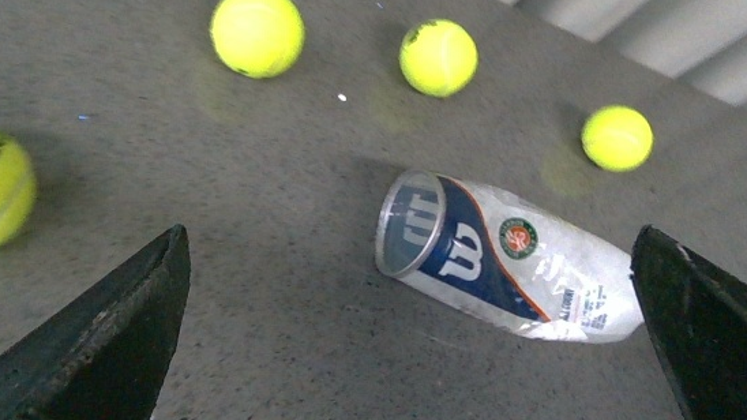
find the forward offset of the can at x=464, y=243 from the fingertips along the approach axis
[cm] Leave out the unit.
18.3
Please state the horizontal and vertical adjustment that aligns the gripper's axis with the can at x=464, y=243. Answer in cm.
right: 5.9, then down: 15.8
